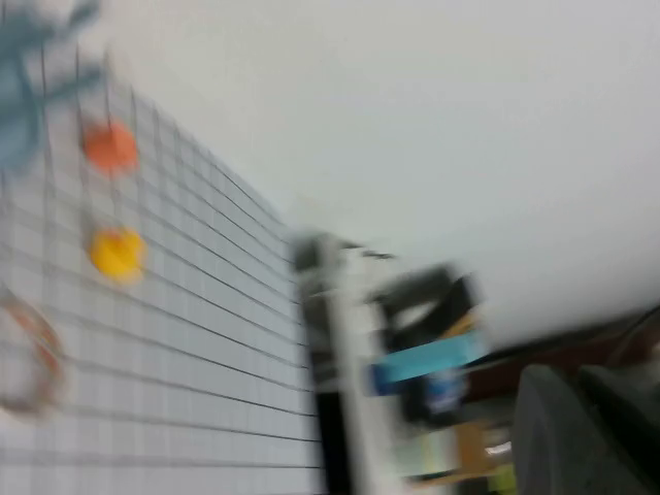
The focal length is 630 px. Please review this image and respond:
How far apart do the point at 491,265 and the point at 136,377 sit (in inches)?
47.68

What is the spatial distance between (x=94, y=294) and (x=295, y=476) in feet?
1.42

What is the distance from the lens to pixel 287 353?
0.96 m

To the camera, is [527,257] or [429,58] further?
[527,257]

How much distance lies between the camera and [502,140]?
1.10 metres

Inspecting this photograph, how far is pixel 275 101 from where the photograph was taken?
2.859 feet

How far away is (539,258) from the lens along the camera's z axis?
1667mm

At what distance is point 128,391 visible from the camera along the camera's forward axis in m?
0.57

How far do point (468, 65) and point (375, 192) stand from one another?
1.073ft

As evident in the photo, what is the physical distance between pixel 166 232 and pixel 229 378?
0.19m

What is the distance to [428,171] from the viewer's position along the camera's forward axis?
3.739 feet

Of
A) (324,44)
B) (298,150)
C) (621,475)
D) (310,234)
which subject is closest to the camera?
(621,475)

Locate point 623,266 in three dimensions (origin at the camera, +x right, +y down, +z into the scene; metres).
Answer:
(0.865, 0.036, 1.888)

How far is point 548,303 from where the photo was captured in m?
2.05

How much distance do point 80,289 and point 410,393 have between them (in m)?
1.03

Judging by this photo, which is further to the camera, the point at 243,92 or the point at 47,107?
the point at 243,92

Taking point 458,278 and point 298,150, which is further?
point 458,278

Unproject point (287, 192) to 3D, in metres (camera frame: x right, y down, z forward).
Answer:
(-0.081, -0.109, 1.094)

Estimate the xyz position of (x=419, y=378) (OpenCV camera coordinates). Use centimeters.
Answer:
(20.0, 29.0, 146.1)

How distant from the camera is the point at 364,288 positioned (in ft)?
4.70

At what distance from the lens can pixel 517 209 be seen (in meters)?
1.37

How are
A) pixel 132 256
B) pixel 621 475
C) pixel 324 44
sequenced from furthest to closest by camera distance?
pixel 324 44 → pixel 132 256 → pixel 621 475

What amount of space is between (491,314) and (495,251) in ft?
1.68
